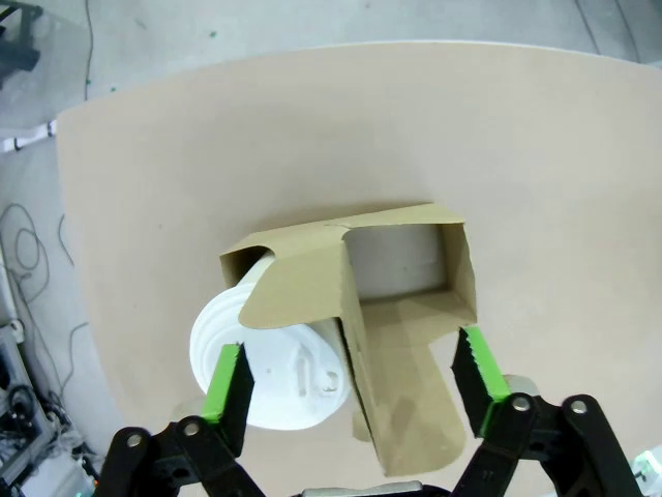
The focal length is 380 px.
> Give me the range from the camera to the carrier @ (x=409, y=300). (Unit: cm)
~34.7 cm.
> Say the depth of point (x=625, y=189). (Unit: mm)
~329 mm.
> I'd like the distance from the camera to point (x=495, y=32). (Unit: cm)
~110.1 cm.
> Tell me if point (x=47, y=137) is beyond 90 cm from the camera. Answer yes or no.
Yes.
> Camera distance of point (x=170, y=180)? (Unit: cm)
~34.3 cm.
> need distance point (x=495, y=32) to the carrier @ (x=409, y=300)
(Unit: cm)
~124.6 cm.
